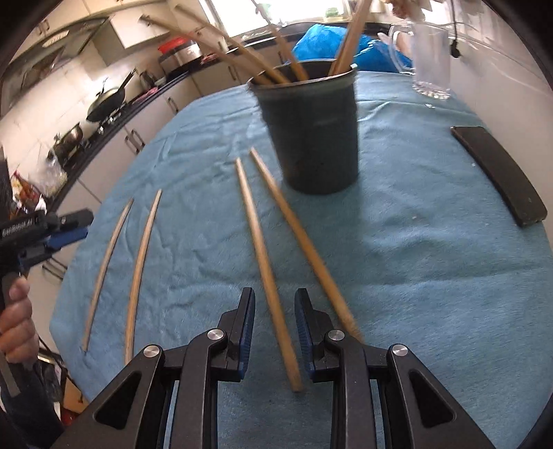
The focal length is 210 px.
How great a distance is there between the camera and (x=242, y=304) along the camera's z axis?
0.101m

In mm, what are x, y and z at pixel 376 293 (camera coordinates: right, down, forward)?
(67, 35, 121)

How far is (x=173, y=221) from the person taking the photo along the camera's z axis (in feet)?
0.713

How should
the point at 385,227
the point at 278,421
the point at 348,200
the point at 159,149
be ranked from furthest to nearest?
the point at 159,149 → the point at 348,200 → the point at 385,227 → the point at 278,421

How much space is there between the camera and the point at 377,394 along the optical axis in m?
0.087

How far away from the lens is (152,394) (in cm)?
4.7

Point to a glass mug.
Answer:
(432,66)

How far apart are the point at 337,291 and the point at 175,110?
153.1 centimetres

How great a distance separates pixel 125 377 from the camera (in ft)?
0.158

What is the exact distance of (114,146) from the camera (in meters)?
0.791

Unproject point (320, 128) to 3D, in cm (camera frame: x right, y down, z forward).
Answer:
(3.1, -7.3, 12.4)

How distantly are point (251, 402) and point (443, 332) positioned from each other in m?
0.130

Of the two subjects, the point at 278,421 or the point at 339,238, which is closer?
the point at 278,421

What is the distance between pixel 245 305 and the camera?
0.329 ft

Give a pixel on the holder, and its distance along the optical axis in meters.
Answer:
[311,138], 0.132 meters

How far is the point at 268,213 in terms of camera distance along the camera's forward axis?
18.2 cm

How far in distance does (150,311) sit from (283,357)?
126 millimetres

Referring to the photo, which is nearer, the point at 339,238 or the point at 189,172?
the point at 339,238

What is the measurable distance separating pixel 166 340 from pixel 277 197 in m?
0.154
